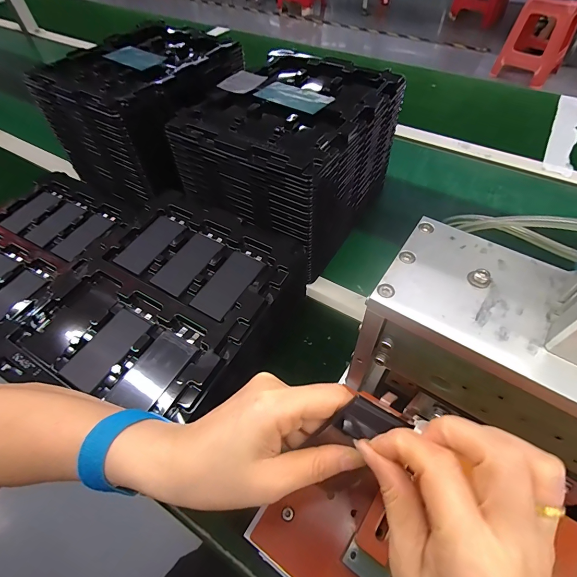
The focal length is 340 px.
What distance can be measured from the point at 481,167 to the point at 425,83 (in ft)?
1.10

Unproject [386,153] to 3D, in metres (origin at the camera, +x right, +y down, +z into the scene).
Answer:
(0.163, -0.223, 0.563)

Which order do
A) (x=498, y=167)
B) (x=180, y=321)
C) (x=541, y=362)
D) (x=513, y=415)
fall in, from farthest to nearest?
(x=498, y=167)
(x=180, y=321)
(x=513, y=415)
(x=541, y=362)

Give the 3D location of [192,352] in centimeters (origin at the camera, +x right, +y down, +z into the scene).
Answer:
(-9.3, 6.2, 32.8)

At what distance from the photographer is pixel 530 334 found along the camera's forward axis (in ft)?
0.58

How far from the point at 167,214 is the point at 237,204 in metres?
0.09

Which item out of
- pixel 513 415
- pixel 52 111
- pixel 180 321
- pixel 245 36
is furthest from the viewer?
pixel 245 36

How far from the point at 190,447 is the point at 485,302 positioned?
0.612 feet

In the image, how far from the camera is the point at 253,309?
342mm

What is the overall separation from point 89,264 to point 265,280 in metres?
0.21

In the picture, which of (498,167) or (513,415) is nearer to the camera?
(513,415)

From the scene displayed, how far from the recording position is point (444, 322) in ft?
0.61

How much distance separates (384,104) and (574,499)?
1.469ft

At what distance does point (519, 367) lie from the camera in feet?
0.56

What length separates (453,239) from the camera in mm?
217

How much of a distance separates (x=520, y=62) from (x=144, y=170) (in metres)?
2.67

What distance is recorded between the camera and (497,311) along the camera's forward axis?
0.18 meters

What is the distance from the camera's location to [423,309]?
189 millimetres

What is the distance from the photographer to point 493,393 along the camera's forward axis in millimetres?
196

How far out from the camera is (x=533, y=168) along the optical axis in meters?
0.63

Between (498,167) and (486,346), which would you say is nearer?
(486,346)

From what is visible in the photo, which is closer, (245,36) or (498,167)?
(498,167)

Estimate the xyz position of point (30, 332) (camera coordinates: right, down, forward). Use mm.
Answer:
(-269, 45, 356)
